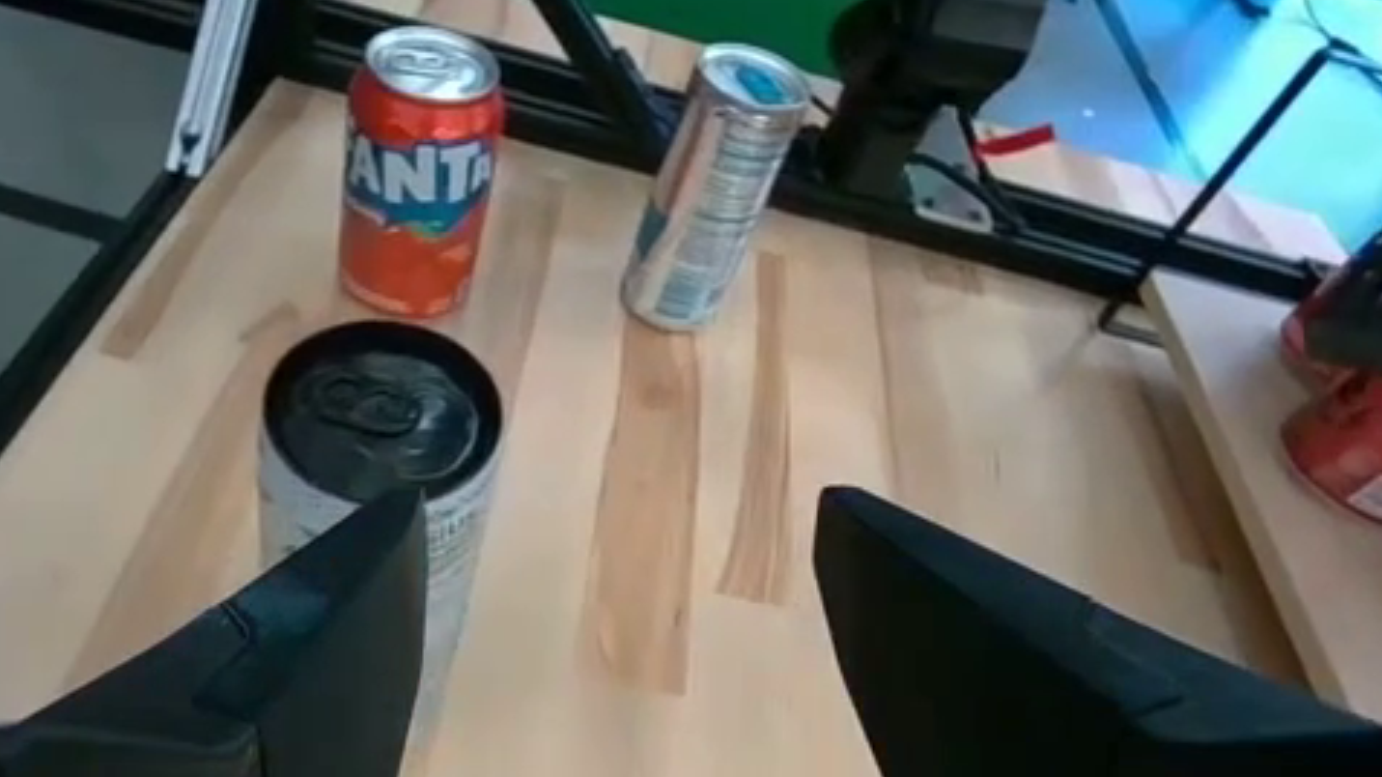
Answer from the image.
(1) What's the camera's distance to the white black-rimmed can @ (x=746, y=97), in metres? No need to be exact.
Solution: 0.39 m
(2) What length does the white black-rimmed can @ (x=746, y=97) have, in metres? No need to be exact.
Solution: 0.14 m
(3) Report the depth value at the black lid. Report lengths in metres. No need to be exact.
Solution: 0.21 m
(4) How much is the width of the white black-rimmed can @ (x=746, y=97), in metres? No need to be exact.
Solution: 0.05 m
